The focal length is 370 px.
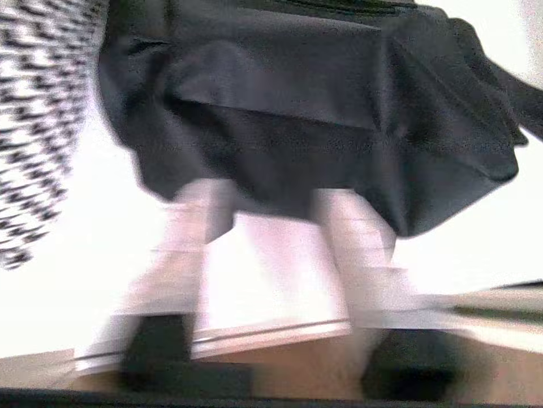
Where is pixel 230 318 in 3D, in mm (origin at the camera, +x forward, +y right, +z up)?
(342, -39, -107)

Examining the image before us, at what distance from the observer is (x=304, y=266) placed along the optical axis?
376mm

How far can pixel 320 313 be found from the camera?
366 mm

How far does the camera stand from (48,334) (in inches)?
11.71

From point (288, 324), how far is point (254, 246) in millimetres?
81

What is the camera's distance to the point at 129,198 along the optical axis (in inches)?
13.83

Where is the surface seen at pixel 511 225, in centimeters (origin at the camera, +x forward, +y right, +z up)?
(46.5, 28.4, -2.5)

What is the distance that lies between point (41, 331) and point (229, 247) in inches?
7.13

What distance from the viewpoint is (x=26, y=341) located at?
0.290 meters

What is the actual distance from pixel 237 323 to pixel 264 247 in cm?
7.8

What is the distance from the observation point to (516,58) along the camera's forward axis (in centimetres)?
52.5

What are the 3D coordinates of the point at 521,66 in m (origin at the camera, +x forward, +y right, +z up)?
(0.524, 0.331, 0.183)

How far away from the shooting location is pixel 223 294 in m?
0.346

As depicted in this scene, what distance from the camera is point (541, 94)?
1.685ft

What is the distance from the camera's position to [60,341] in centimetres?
29.8

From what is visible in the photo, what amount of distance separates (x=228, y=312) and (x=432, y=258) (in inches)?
9.21

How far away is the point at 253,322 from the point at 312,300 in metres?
0.063
